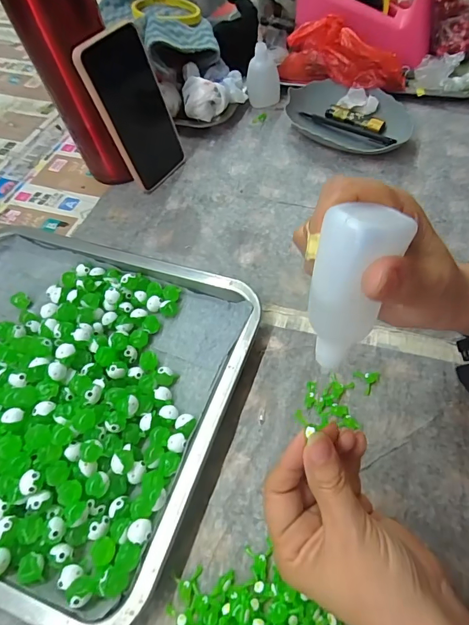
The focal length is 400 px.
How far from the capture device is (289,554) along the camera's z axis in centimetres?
22.2

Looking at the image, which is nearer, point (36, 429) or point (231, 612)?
point (231, 612)

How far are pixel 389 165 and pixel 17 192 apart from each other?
1.483 ft

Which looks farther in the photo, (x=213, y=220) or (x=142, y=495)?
(x=213, y=220)

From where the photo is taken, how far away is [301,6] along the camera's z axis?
531 mm

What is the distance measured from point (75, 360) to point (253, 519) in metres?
0.184

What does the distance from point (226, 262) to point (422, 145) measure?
0.287 m

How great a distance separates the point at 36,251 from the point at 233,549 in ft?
1.116

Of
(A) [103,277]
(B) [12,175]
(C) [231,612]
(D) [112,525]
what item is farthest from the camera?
(B) [12,175]

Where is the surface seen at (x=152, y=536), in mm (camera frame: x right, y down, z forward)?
(-51, 143, 287)

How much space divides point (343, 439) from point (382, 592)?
0.224ft

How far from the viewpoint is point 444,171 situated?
0.426 meters

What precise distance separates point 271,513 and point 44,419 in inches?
7.25

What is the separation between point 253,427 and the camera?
12.89 inches

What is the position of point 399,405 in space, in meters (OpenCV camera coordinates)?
(0.132, 0.072, 0.317)

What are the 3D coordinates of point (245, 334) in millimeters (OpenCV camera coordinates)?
(11, 16, 344)

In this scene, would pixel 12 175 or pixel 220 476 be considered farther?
pixel 12 175

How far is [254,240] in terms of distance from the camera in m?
0.421

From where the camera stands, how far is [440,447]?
29.6cm

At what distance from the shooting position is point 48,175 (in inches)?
20.35

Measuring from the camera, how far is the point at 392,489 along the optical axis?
0.951 ft

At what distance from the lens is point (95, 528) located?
0.295m

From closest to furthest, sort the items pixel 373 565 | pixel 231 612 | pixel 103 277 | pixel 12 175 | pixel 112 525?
pixel 373 565, pixel 231 612, pixel 112 525, pixel 103 277, pixel 12 175
